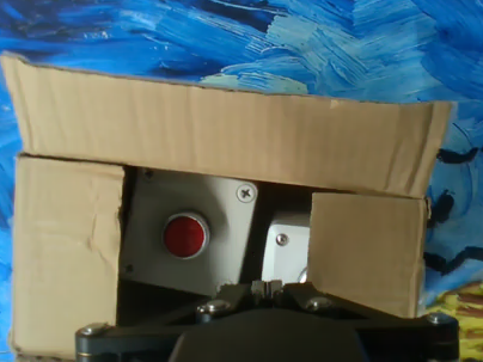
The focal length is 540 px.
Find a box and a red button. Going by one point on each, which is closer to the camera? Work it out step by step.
Box: at (104, 123), depth ≈ 25.8 cm
Red button: at (184, 237), depth ≈ 31.8 cm
Depths: 25.8 < 31.8
Closer to the camera: box
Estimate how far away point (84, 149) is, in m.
0.271
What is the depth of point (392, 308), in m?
0.267
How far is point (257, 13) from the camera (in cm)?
40.4
